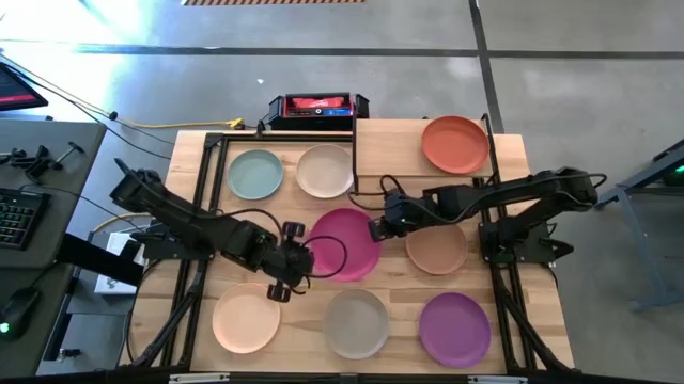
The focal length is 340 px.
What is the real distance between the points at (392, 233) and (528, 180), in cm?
31.8
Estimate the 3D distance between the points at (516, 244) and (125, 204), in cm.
92.3
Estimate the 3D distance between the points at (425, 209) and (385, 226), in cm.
12.1
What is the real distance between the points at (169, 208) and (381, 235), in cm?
44.6
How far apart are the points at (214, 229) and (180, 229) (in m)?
0.302
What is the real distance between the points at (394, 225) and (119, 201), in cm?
59.2
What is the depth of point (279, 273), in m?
0.637
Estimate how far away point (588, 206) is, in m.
0.668
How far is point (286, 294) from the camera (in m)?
0.752
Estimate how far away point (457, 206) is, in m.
0.695
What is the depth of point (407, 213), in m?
0.708
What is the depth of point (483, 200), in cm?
68.9
